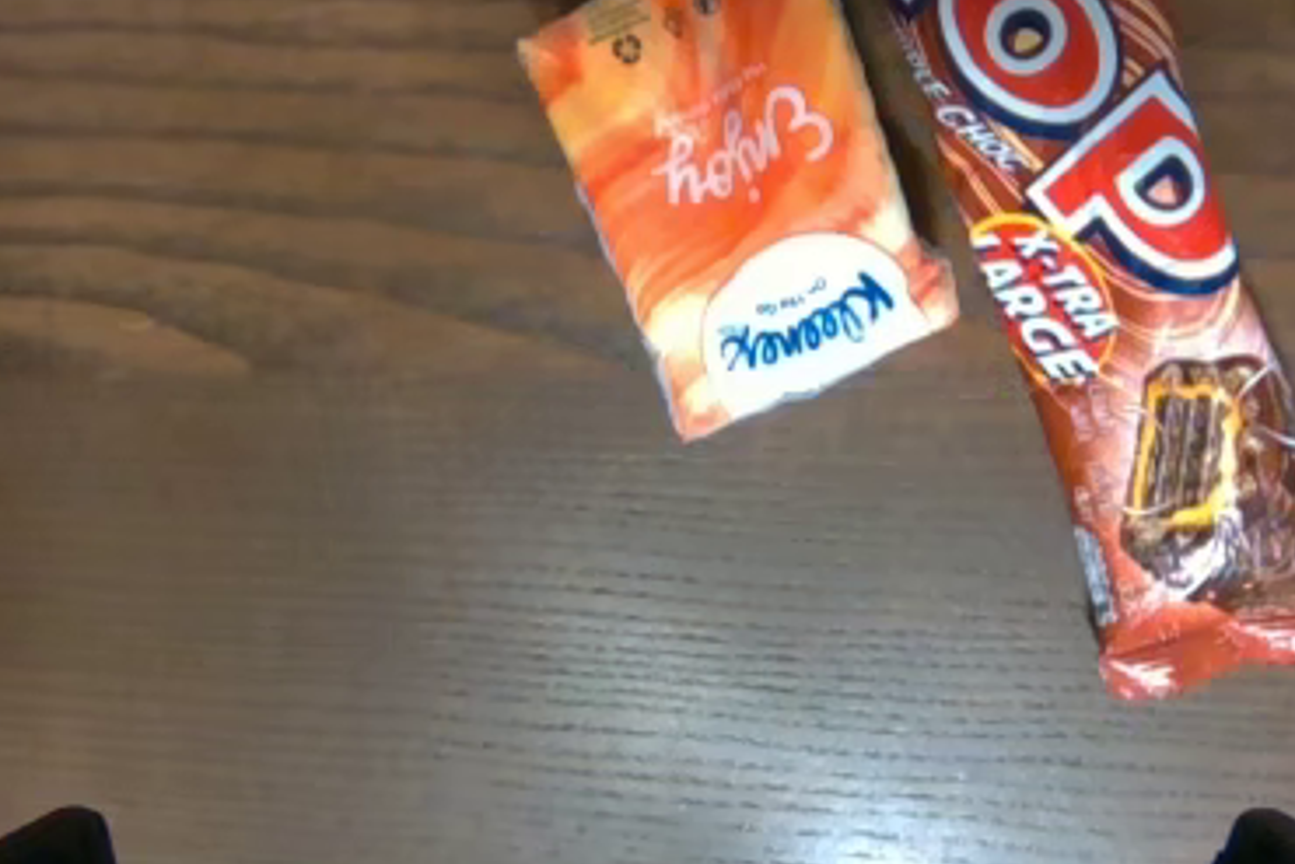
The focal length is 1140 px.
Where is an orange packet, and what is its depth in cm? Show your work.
Location: (701, 85)
Edges: (601, 230), (873, 117)
Apparent size = √((873 − 601)² + (230 − 117)²) = 295 px
Physical size ≈ 4.8 cm
Distance from the camera = focal length × physical size / apparent size = 1140 × 4.8 / 295 = 18.5 cm
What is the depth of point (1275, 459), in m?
0.188
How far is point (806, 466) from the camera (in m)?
0.221
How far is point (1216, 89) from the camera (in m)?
0.198
